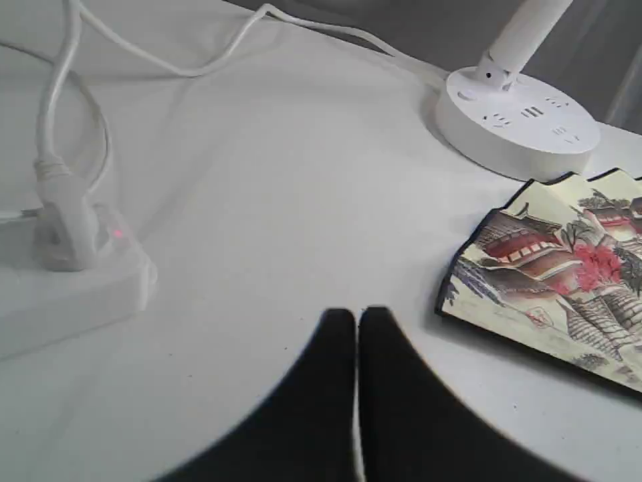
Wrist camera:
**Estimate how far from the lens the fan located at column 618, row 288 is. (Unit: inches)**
15.9in

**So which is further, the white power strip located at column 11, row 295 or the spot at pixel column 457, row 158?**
The spot at pixel column 457, row 158

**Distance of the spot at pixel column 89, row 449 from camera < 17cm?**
No

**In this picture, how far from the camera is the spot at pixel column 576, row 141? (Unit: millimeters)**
503mm

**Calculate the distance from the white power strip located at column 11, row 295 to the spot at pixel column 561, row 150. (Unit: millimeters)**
405mm

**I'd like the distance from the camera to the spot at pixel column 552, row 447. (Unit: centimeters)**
31.3cm

